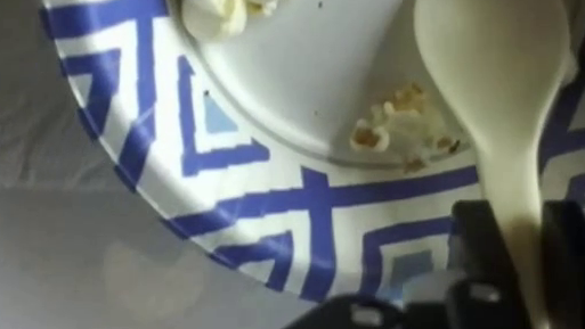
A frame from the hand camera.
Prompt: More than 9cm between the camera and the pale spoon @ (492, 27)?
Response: Yes

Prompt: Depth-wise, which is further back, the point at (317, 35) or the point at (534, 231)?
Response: The point at (317, 35)

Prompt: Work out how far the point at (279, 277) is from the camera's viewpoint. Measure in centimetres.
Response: Roughly 18.4cm

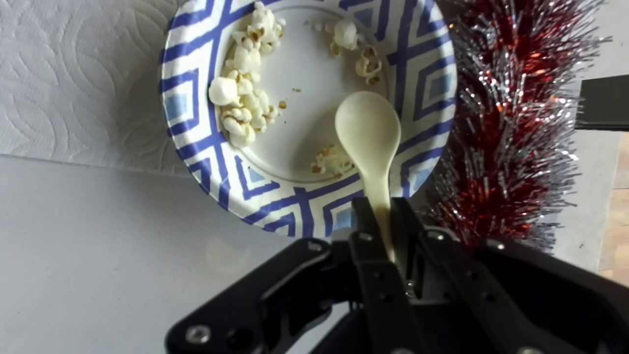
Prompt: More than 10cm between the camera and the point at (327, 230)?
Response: Yes

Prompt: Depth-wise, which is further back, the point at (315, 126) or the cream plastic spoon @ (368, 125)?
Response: The point at (315, 126)

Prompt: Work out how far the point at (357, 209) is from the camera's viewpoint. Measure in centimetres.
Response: Roughly 15.4cm

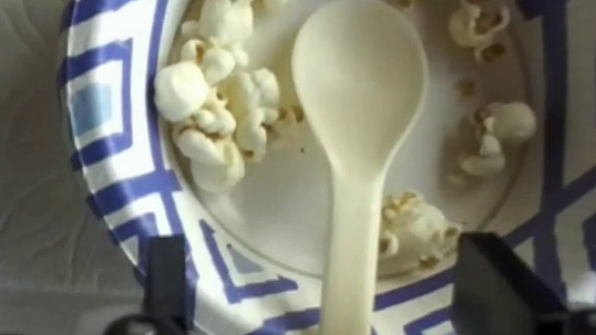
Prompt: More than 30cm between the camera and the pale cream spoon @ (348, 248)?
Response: No

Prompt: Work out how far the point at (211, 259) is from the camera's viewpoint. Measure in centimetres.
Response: Roughly 19.3cm

